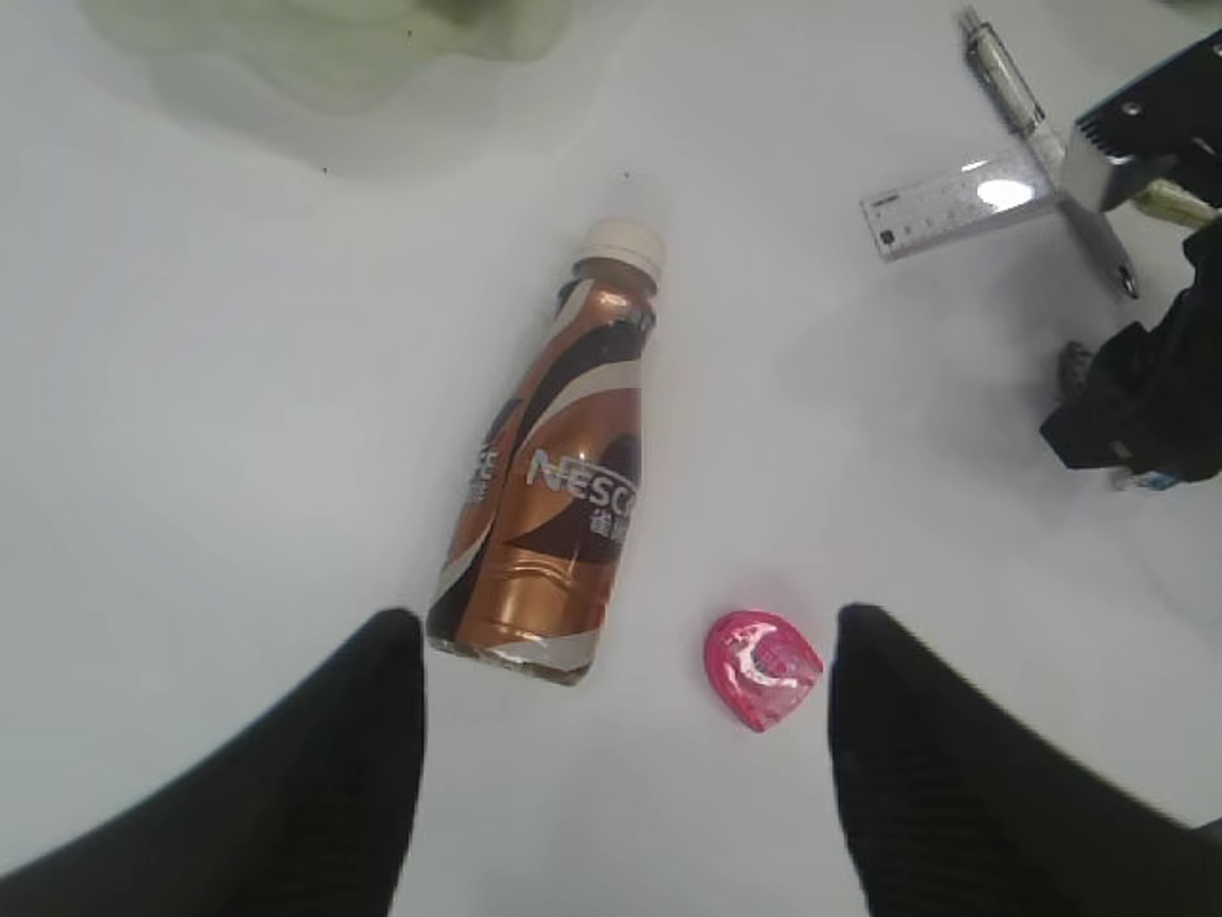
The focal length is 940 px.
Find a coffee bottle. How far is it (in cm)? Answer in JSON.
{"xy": [556, 507], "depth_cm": 30.0}
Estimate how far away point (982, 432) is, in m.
0.393
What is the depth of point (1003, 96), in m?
0.415
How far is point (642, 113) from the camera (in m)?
0.392
